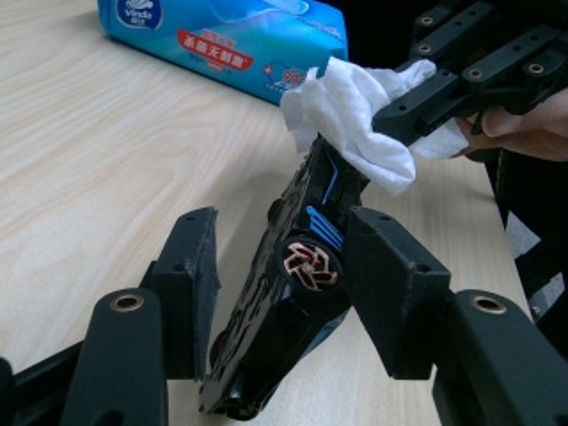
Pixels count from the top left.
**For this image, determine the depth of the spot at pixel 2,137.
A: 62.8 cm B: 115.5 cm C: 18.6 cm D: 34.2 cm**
C

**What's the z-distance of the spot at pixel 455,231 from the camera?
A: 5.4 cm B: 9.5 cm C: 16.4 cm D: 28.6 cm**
D

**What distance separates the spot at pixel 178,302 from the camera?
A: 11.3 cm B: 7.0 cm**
B

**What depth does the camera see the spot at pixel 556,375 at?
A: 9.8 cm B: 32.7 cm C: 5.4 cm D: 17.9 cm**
C

